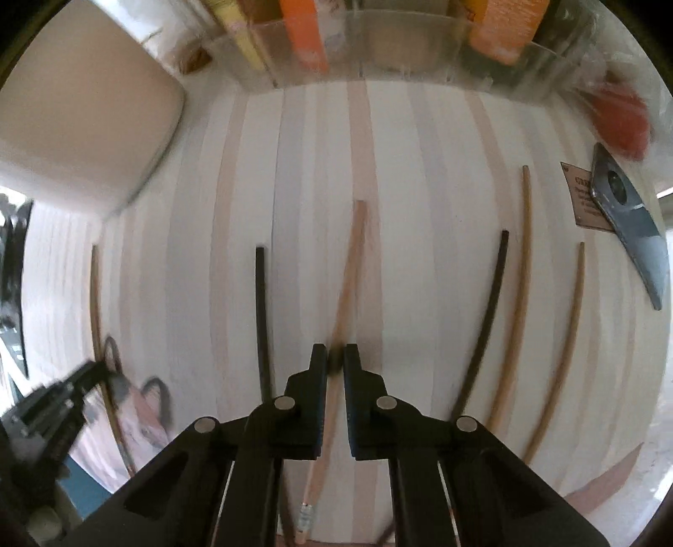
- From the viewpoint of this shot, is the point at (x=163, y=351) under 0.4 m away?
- yes
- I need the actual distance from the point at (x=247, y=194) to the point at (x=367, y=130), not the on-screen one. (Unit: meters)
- 0.087 m
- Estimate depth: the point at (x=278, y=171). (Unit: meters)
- 0.150 m
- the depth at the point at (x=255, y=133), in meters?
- 0.155 m
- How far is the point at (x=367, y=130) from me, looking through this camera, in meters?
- 0.144 m
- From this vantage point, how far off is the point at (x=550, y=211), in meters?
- 0.128 m
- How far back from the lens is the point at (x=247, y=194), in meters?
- 0.152 m
